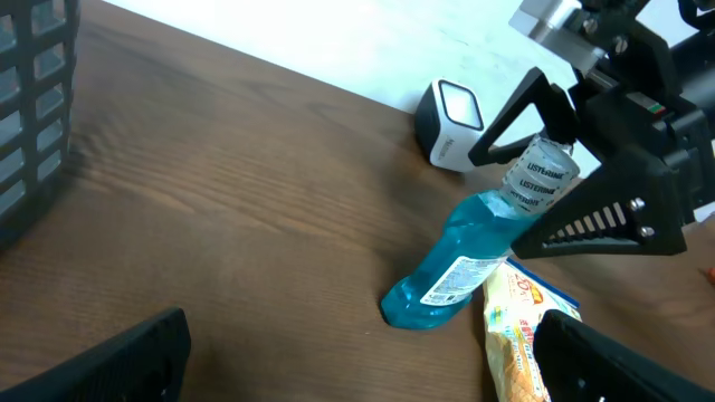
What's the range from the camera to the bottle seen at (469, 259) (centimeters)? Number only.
23.3

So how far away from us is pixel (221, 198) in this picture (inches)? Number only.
12.6

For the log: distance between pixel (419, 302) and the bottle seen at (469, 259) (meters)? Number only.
0.057

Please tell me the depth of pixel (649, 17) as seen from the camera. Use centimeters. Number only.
55.8

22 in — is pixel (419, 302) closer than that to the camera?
yes

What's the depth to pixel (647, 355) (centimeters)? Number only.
40.1

